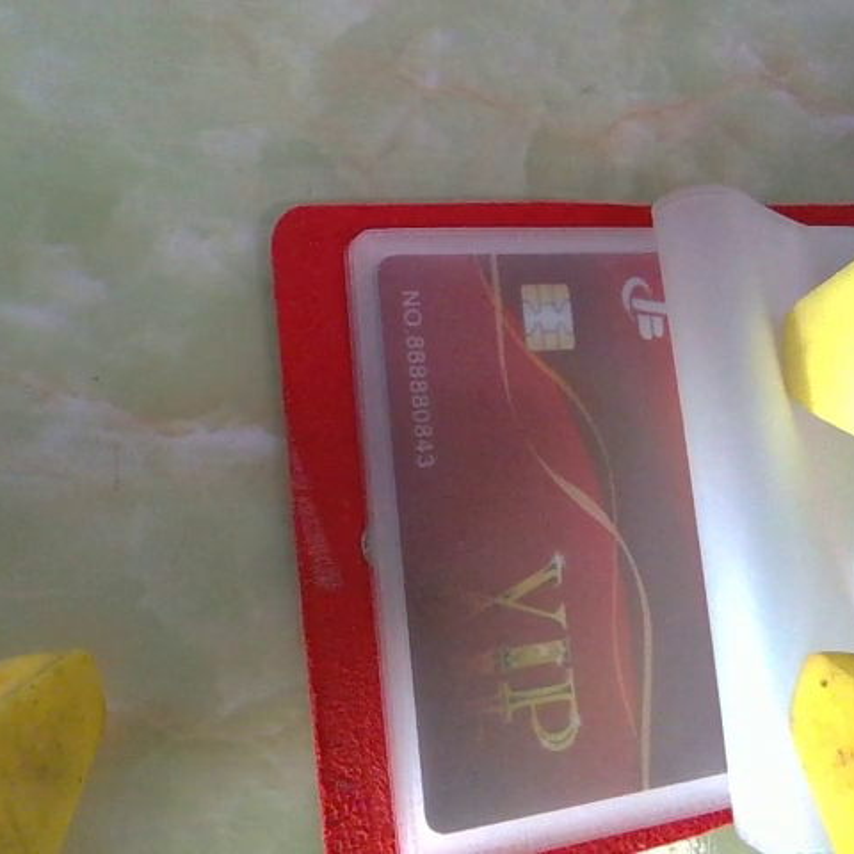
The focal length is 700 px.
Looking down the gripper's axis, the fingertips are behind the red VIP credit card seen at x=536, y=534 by 0.020 metres.
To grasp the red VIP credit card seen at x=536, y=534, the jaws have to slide right.
